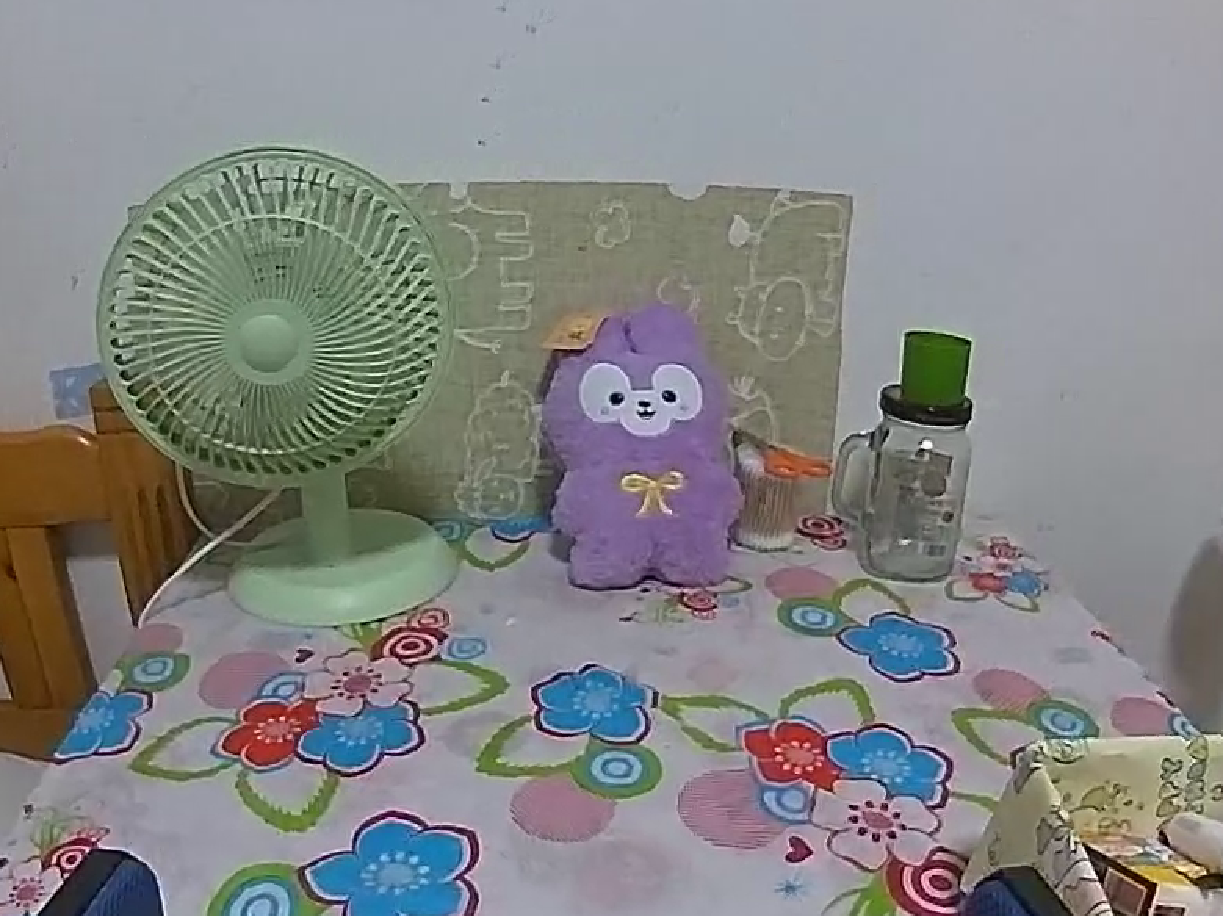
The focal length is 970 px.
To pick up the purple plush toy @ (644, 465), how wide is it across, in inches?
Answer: 5.0 inches
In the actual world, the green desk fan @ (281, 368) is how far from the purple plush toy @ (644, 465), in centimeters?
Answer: 27.2 centimeters
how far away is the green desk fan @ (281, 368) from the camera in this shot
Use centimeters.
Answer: 53.3 centimeters
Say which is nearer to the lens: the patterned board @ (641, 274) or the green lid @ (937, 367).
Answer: the green lid
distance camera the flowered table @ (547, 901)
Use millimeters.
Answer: 421 millimeters
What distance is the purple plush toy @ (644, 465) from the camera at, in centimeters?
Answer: 68.4 centimeters
